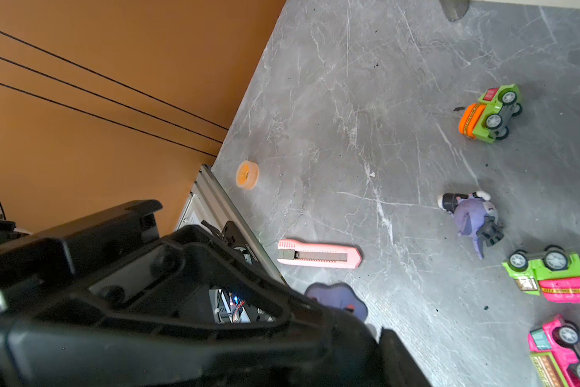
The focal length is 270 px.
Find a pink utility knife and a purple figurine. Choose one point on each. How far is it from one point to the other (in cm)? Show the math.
Pink utility knife: at (297, 252), depth ≈ 39.7 cm
Purple figurine: at (471, 209), depth ≈ 23.4 cm
Difference in the image plane ≈ 17.4 cm
Depth difference = 39.7 - 23.4 = 16.3 cm
Total distance = sqrt(difference in the image plane^2 + depth difference^2) = sqrt(17.4^2 + 16.3^2) = 23.8 cm
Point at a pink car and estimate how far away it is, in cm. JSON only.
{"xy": [571, 372], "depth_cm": 18.5}
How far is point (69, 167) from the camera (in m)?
0.525
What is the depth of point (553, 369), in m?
0.189
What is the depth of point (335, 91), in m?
0.423
